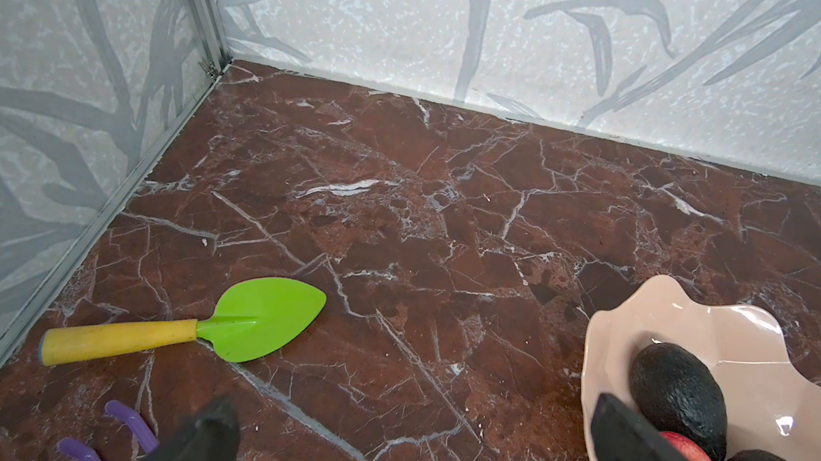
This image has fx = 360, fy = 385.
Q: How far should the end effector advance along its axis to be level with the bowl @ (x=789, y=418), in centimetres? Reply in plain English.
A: The remaining forward travel before the fingers are even with the bowl @ (x=789, y=418) is 14.5 centimetres.
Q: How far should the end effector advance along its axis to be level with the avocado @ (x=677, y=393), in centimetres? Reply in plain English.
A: The remaining forward travel before the fingers are even with the avocado @ (x=677, y=393) is 14.0 centimetres.
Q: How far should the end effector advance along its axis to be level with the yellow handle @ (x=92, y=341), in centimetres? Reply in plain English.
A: The remaining forward travel before the fingers are even with the yellow handle @ (x=92, y=341) is 15.2 centimetres.
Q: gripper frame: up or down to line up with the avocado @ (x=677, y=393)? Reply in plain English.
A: For pointing at the avocado @ (x=677, y=393), the required vertical shift in gripper coordinates is down.
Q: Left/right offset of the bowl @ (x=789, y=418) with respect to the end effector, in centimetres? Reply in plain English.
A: Taken left-right from the claw, the bowl @ (x=789, y=418) is located 33.7 centimetres to the right.
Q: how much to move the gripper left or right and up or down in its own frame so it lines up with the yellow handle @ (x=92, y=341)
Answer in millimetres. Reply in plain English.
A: The sideways and vertical offset from the gripper's axis to the yellow handle @ (x=92, y=341) is 248 millimetres to the left and 127 millimetres down.
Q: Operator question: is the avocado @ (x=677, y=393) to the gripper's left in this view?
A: no
